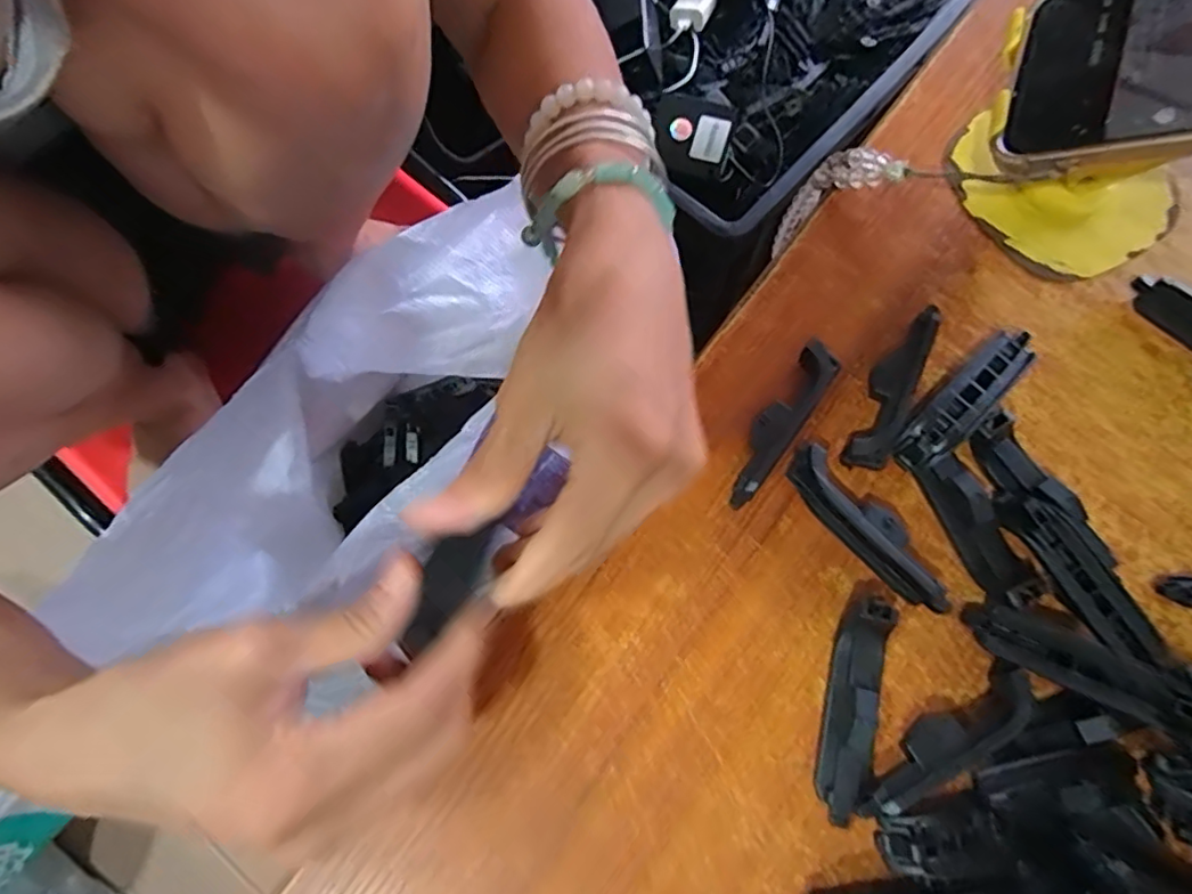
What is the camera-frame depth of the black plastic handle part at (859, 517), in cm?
24.2
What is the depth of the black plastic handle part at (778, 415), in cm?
25.4
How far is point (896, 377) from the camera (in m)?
0.25
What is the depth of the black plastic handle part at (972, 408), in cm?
25.5
